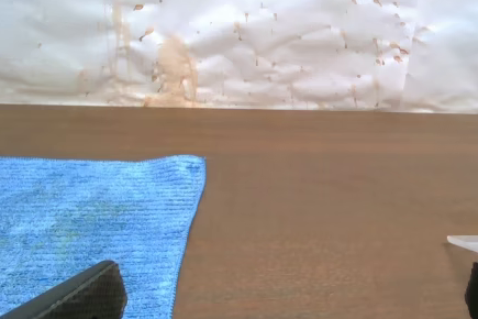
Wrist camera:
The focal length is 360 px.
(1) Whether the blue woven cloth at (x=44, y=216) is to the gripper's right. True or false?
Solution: false
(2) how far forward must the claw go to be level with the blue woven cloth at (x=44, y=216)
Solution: 205 mm
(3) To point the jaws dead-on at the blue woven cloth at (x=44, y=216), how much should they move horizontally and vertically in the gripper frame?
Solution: left by 260 mm and down by 146 mm
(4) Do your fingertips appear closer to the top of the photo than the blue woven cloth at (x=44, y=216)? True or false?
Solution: false
